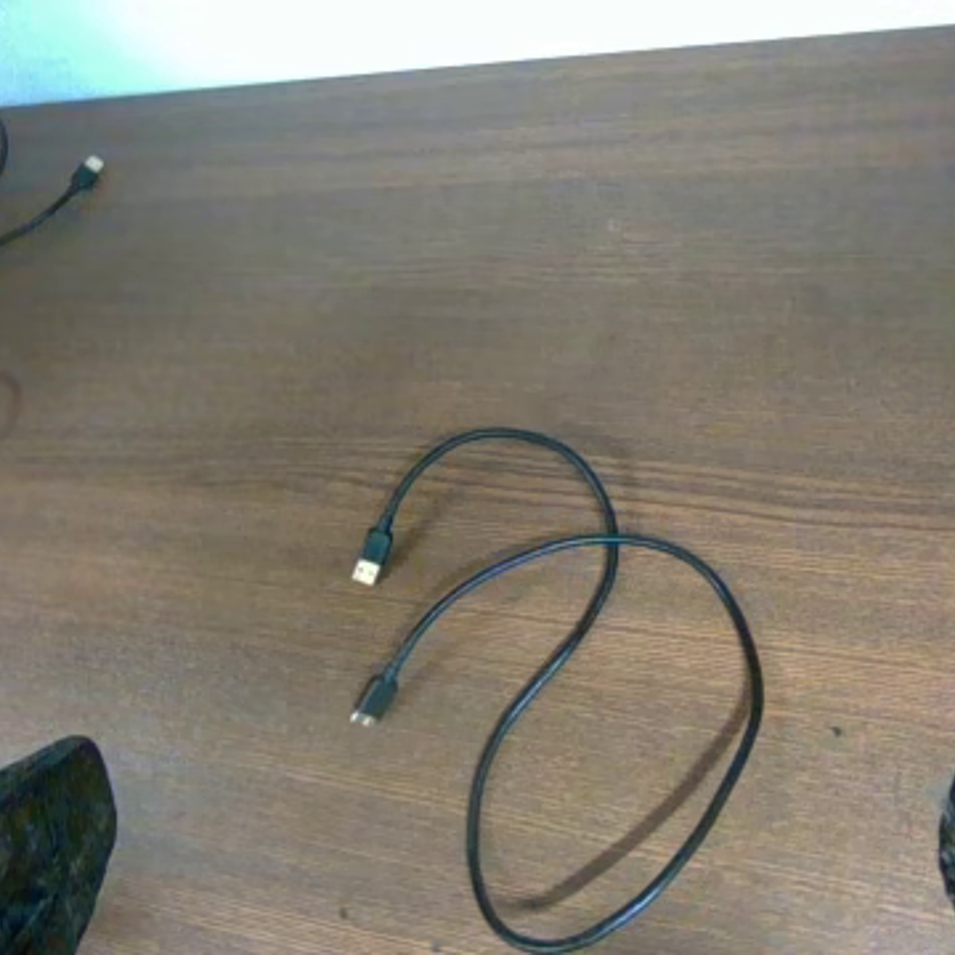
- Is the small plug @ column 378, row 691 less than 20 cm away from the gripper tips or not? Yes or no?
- No.
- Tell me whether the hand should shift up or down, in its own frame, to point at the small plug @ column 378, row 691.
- Down.
